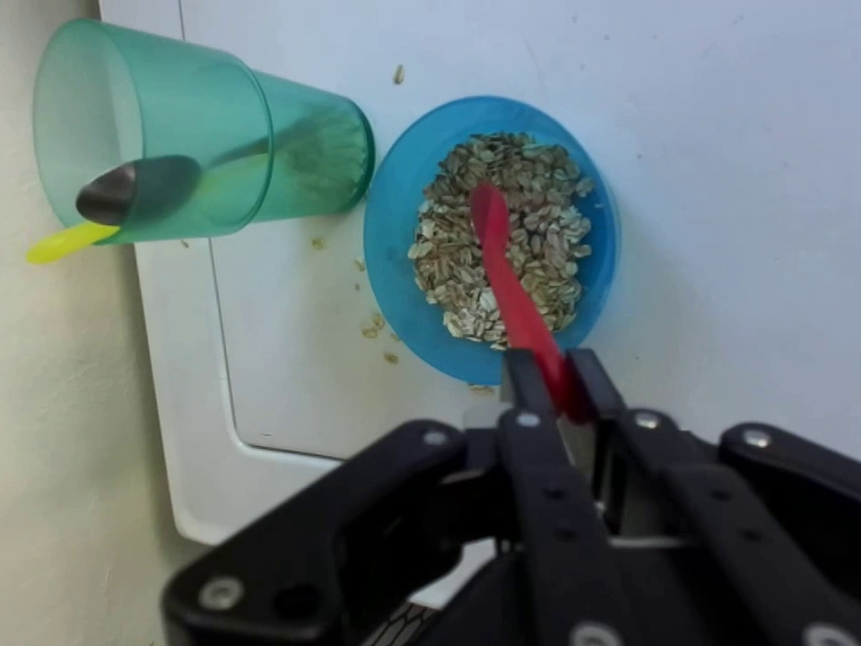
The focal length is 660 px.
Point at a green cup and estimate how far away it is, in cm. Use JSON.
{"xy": [143, 95], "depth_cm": 23.3}
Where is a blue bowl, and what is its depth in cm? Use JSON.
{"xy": [478, 115], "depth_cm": 28.5}
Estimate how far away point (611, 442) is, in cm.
12.9
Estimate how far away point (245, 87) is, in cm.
27.7
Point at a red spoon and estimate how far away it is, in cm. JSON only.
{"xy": [530, 335], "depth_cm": 17.0}
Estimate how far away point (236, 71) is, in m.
0.279
